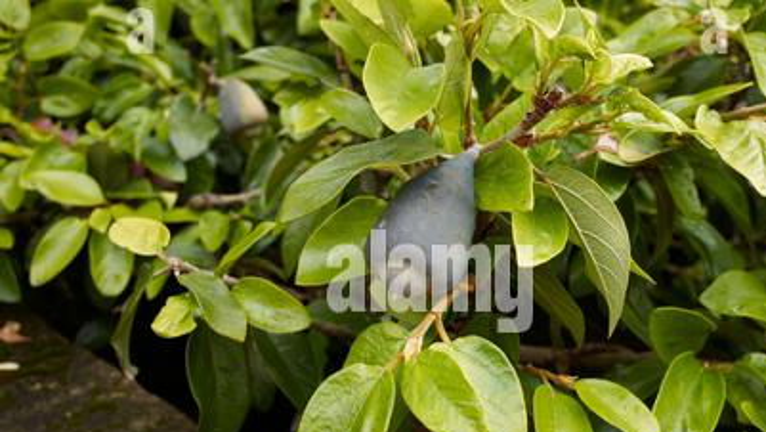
* **the spot at pixel (136, 192) vs the unripe fig seen at (430, 226) farther:** The spot at pixel (136, 192).
* **camera-to-spot at pixel (539, 243) distance:** 23 inches.
* **deeper object, the spot at pixel (499, 276) vs the spot at pixel (383, 360):** The spot at pixel (499, 276).
* **the spot at pixel (499, 276)–the unripe fig seen at (430, 226) distance:** 4 inches.
* **distance between the spot at pixel (383, 360) and the spot at pixel (539, 243):** 3 inches.
